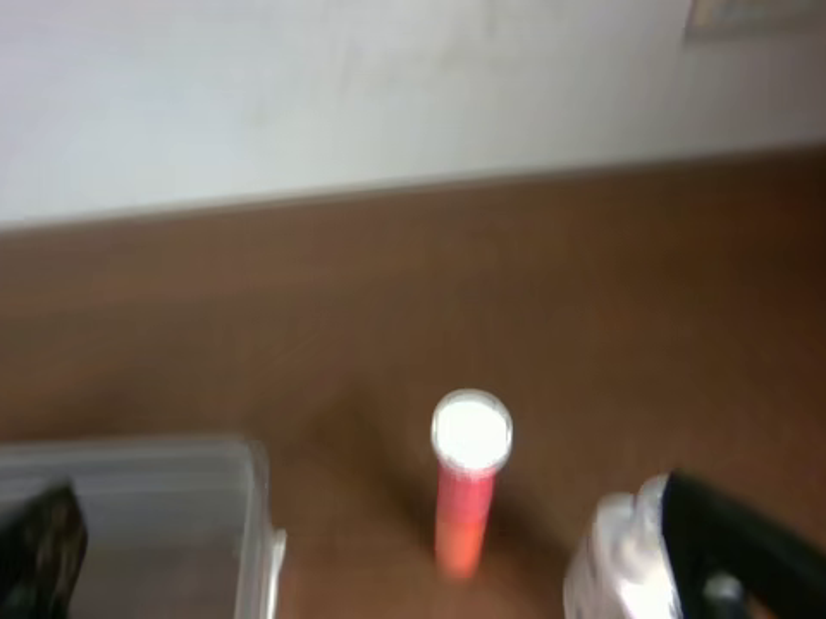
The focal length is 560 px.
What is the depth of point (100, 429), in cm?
43.6
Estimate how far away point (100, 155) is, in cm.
59.9
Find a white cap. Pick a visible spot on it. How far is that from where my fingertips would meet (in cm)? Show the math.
Where the fingertips would meet: pixel (348, 512), depth ≈ 9.5 cm
White cap: pixel (470, 423), depth ≈ 24.4 cm
Ahead = object depth − fingertip depth = 24.4 − 9.5 = 14.9 cm
Right of the fingertips ≈ 5.3 cm
Down from the fingertips ≈ 1.6 cm
Distance = √(ahead² + right² + down²) = √(14.9² + 5.3² + 1.6²) = 15.9 cm
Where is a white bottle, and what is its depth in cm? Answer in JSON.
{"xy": [620, 585], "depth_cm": 22.9}
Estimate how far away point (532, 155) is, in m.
0.633
